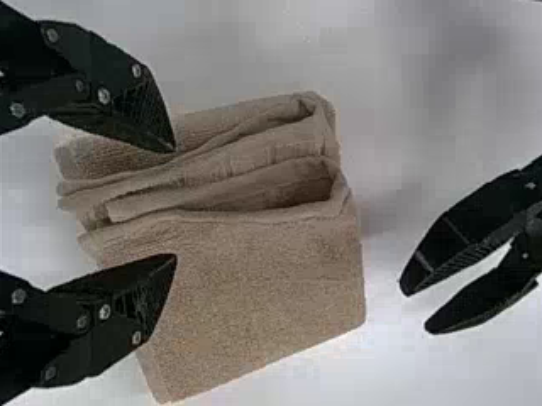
measured distance the towel seen at (261, 279) to the spot at pixel (497, 49) (metres) ... 0.289
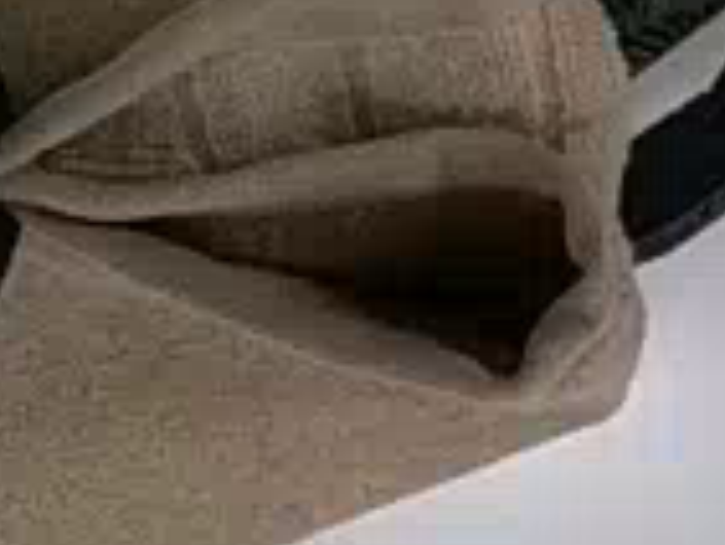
measured distance the spot at pixel (552, 465) to the towel seen at (161, 429) (metres) ... 0.164
